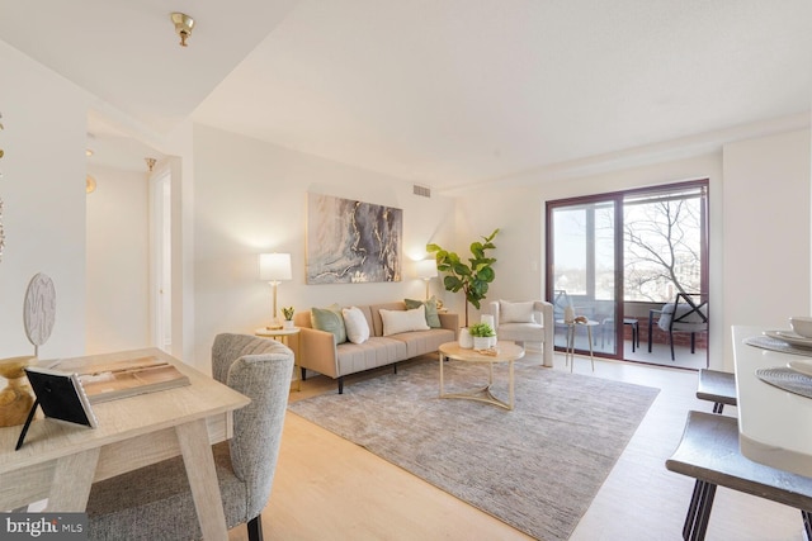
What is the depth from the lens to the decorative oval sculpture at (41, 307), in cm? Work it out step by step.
Edge pixels: (36, 273), (36, 351)
Actual span across the view ≈ 27.1 cm
Apparent span = 351 − 273 = 78 px
Focal length ≈ 350 px
Distance from the camera = focal length × actual span / apparent span = 350 × 27.1 / 78 = 121.6 cm
